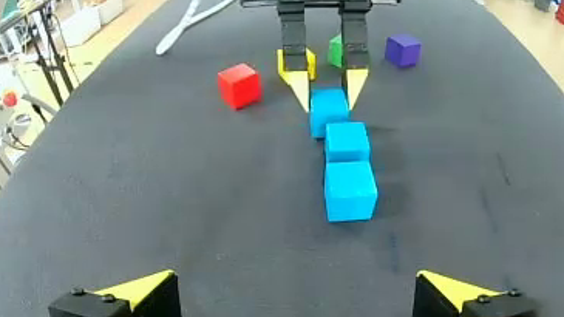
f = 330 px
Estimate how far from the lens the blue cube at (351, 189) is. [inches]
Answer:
8.2 inches
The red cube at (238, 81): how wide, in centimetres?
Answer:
4.3 centimetres
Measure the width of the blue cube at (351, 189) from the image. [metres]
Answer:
0.033 metres
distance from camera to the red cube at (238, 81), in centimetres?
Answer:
29.4 centimetres
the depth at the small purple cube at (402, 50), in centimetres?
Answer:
35.6 centimetres
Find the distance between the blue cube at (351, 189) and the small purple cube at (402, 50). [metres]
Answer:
0.226 metres
